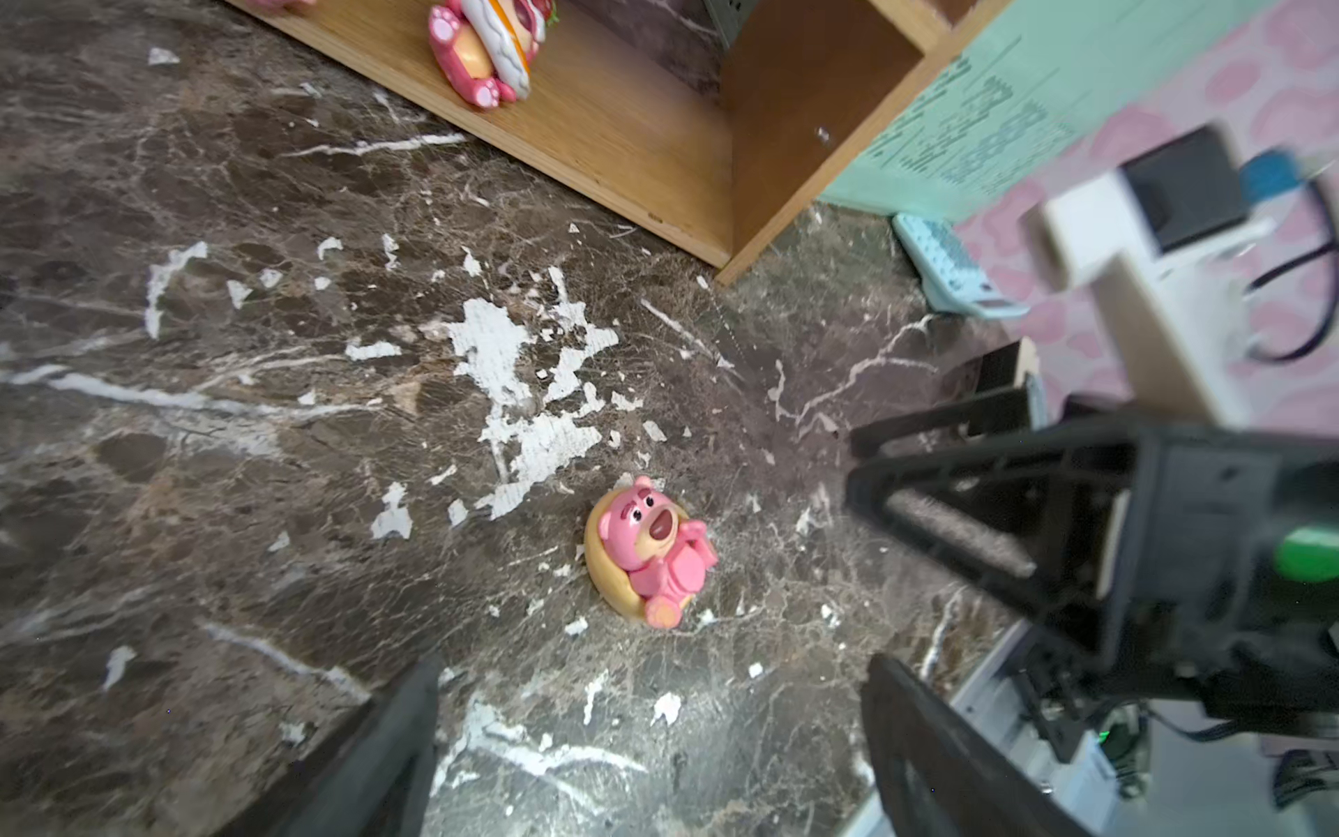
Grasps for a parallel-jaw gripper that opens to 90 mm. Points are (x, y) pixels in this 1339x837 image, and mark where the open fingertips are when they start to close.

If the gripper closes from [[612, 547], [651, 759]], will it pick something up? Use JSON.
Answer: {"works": false, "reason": "finger_hits_object"}

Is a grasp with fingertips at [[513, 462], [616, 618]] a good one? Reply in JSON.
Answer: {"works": false, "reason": "finger_hits_object"}

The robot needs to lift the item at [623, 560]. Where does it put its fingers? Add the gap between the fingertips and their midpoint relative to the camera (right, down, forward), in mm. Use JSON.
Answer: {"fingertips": [[613, 468], [663, 652]], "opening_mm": 83, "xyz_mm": [-8, 63, 225]}

